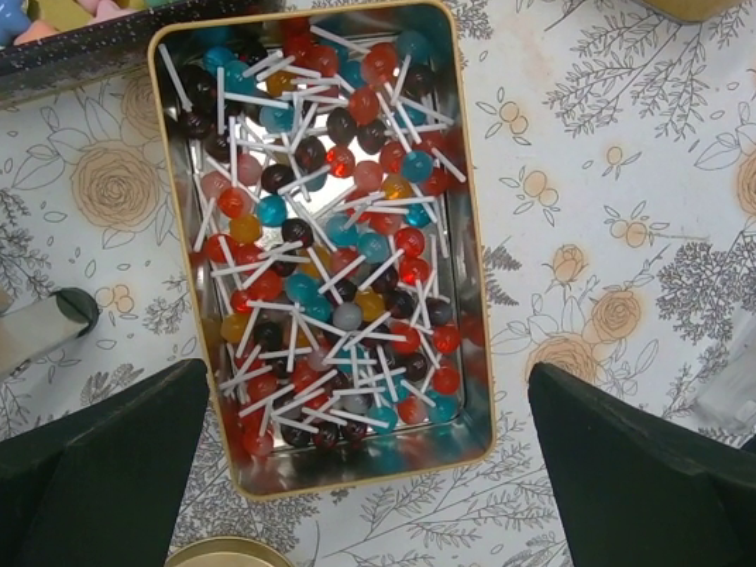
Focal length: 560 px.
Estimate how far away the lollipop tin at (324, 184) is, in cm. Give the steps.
Physical span ≈ 19.1 cm
Edge pixels: (297, 12), (372, 480)
Span in the image = √((372 - 297)² + (480 - 12)²) = 474 px
Distance from the camera = focal length · physical span / span in the image = 560 · 19.1 / 474 = 22.6 cm
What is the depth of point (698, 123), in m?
0.275
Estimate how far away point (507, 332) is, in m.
0.285
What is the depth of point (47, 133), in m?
0.244
